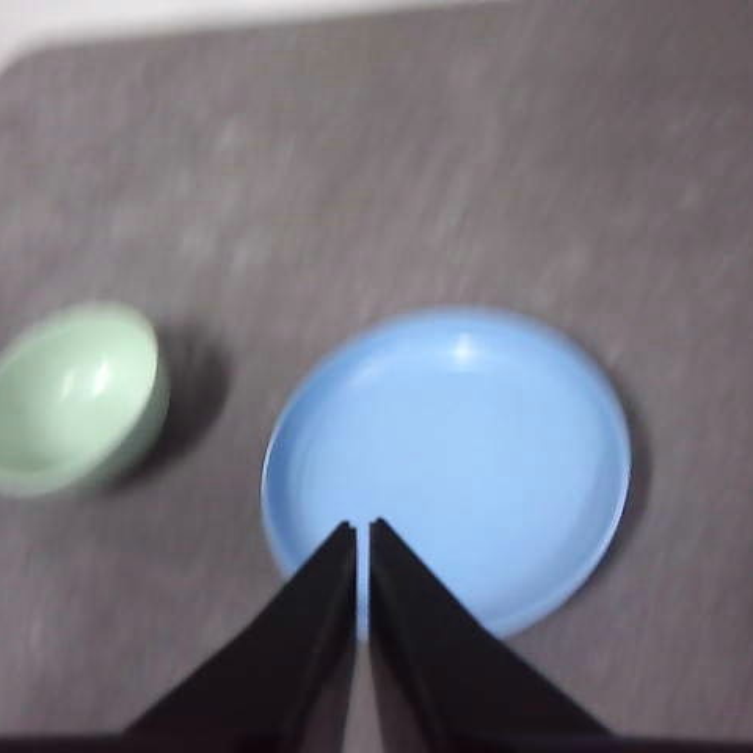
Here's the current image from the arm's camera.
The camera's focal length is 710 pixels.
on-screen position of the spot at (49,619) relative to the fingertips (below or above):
below
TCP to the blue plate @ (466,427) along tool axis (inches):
10.7
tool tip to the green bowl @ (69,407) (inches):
17.2
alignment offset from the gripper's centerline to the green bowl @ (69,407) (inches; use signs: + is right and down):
[-8.2, +5.3]
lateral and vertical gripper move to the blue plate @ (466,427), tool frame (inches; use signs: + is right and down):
[+2.5, +4.2]
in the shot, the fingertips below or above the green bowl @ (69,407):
below
